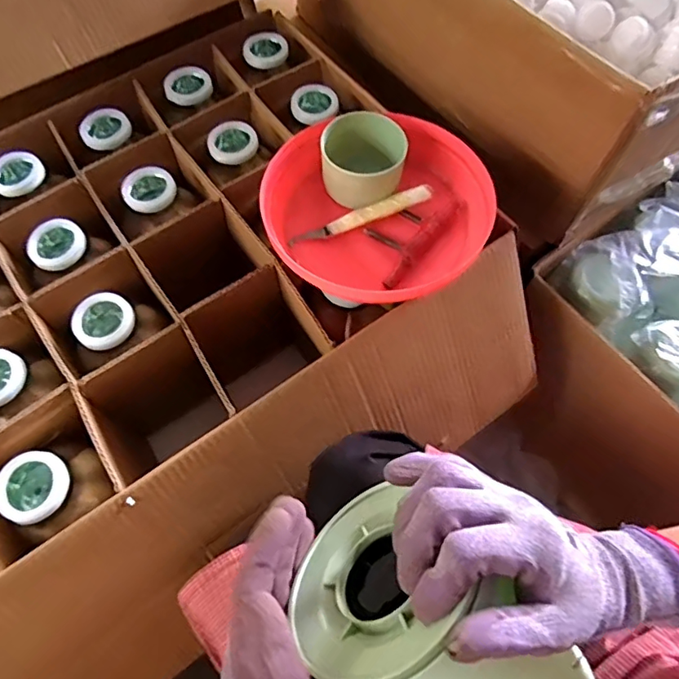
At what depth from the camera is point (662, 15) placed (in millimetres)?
692

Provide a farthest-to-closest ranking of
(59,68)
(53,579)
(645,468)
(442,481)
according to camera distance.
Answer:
(645,468) > (59,68) > (53,579) > (442,481)

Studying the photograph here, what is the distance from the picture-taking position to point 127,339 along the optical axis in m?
0.540

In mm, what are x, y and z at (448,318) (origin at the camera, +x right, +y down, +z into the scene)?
(114, -22, 560)

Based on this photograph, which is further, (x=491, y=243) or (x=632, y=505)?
(x=632, y=505)

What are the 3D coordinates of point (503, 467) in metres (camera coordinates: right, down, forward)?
(0.246, 0.192, 0.809)

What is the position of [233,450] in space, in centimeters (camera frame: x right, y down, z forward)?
(-9.5, 10.0, 47.9)

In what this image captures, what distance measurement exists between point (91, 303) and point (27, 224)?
0.523 feet

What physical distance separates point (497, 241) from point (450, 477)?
0.325 metres

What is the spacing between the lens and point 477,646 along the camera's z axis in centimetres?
24.5

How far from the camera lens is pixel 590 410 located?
0.712 m

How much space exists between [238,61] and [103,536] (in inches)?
22.81

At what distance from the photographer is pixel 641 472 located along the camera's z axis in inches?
27.28

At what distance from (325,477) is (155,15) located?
0.587m

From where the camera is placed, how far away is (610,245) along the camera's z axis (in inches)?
27.87

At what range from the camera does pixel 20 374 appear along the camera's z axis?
0.503 m

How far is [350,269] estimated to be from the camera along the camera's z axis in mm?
541

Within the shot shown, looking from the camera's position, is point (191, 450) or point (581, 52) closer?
point (191, 450)

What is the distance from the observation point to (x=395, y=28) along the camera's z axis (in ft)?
2.319

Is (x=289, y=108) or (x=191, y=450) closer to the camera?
(x=191, y=450)

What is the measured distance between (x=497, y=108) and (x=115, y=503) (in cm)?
58.6

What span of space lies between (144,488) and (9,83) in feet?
1.623

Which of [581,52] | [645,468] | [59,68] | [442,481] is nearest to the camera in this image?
[442,481]
